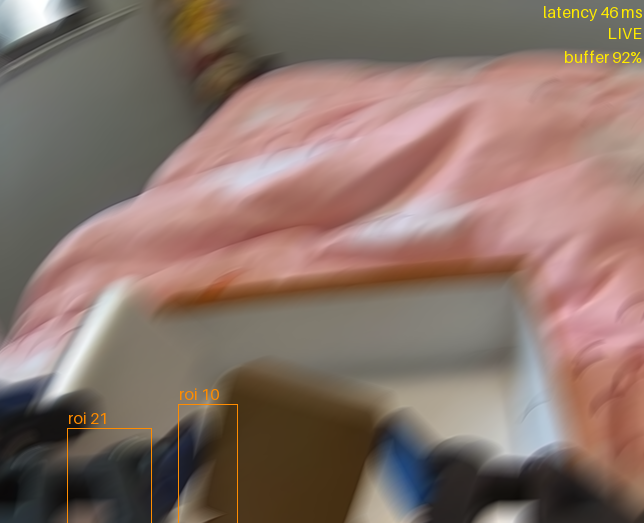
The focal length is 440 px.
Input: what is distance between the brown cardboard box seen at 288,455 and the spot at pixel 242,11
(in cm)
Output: 212.6 cm
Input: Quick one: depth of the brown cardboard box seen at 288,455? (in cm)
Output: 12.2 cm
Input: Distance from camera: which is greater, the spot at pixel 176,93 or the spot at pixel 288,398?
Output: the spot at pixel 176,93
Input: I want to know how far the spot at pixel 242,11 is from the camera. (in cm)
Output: 182.5 cm
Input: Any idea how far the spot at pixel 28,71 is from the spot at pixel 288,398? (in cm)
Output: 158.9 cm
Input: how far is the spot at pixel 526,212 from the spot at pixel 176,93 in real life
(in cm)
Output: 180.8 cm
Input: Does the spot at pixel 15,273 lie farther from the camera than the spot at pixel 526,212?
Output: yep
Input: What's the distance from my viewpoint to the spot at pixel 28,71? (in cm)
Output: 117.6 cm
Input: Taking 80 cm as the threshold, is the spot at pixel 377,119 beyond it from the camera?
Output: nope
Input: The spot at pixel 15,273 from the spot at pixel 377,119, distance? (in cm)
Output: 116.5 cm
